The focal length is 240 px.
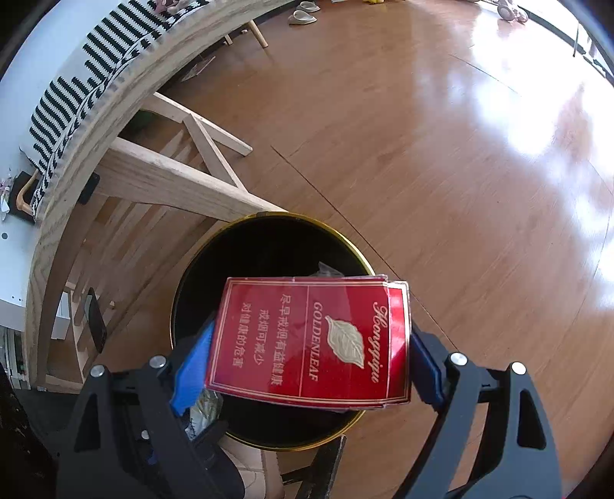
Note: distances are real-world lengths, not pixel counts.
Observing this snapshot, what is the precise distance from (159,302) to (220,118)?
0.77m

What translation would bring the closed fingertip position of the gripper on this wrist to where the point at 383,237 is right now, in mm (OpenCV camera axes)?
(169, -68, 384)

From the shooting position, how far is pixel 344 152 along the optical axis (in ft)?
1.96

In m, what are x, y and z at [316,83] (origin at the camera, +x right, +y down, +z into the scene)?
(0.028, -0.632, 0.723)

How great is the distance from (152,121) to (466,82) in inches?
66.10

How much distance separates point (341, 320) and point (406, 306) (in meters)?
0.03

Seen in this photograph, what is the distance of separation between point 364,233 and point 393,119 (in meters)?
0.37

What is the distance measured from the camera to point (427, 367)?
71 millimetres

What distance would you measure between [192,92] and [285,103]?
0.82 meters

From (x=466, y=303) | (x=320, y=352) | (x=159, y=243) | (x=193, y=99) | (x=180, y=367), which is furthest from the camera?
(x=193, y=99)

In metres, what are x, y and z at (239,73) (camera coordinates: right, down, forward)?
(-0.362, -0.936, 0.938)

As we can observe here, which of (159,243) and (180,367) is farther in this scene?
(159,243)

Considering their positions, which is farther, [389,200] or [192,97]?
[192,97]

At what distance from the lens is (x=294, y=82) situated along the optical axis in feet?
2.50

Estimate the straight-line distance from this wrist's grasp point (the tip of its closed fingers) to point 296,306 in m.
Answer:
0.03

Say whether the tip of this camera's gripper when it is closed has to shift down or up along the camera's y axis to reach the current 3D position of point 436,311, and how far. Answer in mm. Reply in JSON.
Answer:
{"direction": "down", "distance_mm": 91}

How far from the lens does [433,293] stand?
0.45 metres

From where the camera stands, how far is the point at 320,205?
1.892ft

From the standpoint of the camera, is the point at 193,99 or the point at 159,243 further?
the point at 193,99

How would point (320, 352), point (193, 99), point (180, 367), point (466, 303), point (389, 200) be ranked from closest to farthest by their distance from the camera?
point (180, 367) < point (320, 352) < point (466, 303) < point (389, 200) < point (193, 99)

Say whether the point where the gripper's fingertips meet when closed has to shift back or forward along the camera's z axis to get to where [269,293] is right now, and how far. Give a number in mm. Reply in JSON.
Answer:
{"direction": "back", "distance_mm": 24}

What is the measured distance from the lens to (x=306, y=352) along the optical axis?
0.09 meters

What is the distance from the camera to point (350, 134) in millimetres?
610

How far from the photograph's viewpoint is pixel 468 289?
426 millimetres

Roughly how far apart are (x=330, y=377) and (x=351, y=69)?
0.98m

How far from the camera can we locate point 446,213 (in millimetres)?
482

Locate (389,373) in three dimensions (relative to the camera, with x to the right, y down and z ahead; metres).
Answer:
(0.032, 0.048, 0.080)
